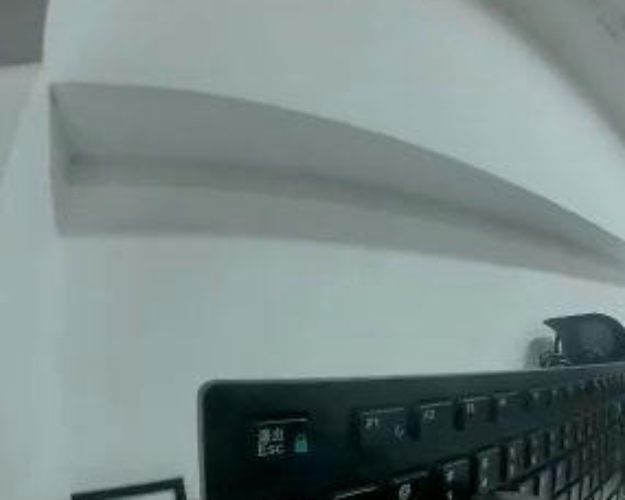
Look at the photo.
Of the point at (220, 86) and the point at (336, 40), the camera is farther from the point at (336, 40).
Of the point at (167, 354) and the point at (251, 176), the camera is farther from the point at (251, 176).
Measured in 3D, the distance from the point at (257, 360) to the point at (220, 86) is 415 mm.
The point at (257, 360) sits 494 mm from the camera.
In this image, the depth of the point at (402, 292) is roughly 669 mm.
